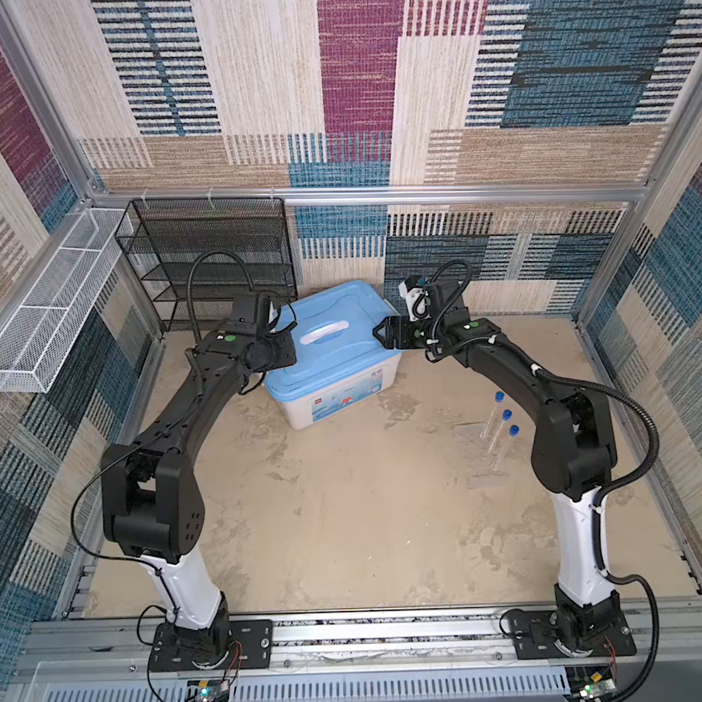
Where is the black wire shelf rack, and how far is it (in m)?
(198, 255), 0.726 m
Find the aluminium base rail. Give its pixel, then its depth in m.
(450, 659), 0.730 m
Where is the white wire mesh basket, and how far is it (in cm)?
(33, 350), 71.8 cm
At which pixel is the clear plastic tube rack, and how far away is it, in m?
(485, 456), 0.927 m
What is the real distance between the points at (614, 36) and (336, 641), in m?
1.151
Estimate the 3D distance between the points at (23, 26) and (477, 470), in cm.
114.7
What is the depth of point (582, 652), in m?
0.713
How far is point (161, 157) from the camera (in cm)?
90.6
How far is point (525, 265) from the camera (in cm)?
116.8
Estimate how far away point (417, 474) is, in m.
0.951
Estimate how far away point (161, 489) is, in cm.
47.1
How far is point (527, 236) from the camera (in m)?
1.096
